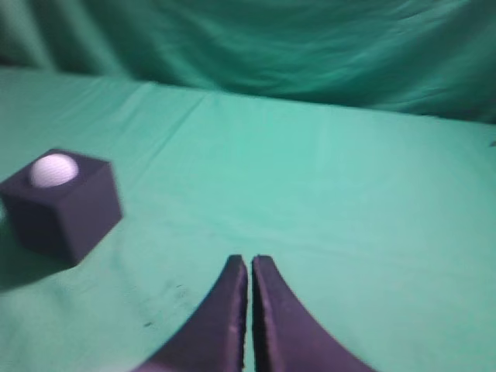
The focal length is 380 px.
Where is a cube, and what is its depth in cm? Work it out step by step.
Position in the image: (65, 208)
Edges: (17, 238), (112, 174)
Size in pixels = √((112 − 17)² + (238 − 174)²) = 115 px
Actual size ≈ 12.1 cm
Depth = focal length × actual size / size in pixels = 380 × 12.1 / 115 = 40.0 cm
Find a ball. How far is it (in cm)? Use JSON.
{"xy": [53, 170], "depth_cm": 38.1}
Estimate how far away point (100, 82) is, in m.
0.801
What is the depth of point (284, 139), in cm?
60.7
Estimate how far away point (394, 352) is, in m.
0.325
